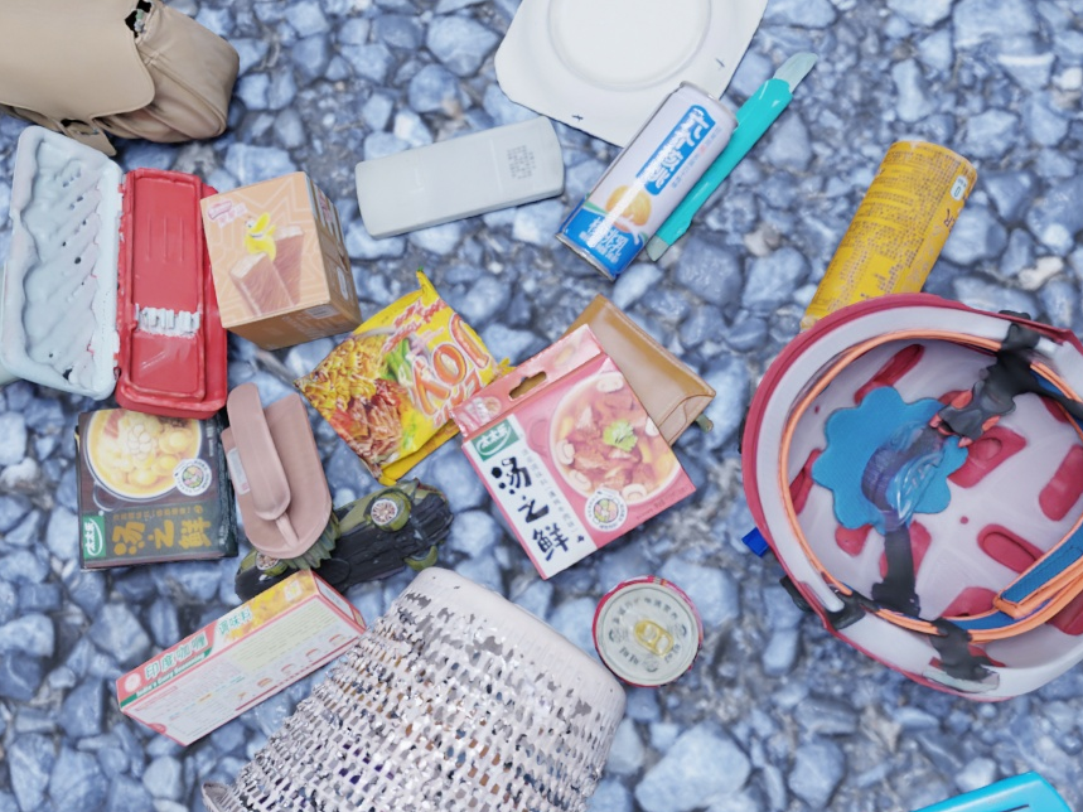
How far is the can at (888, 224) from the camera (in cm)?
74.9
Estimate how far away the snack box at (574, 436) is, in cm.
74.7
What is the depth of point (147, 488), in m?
0.810
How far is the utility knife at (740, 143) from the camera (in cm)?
80.1
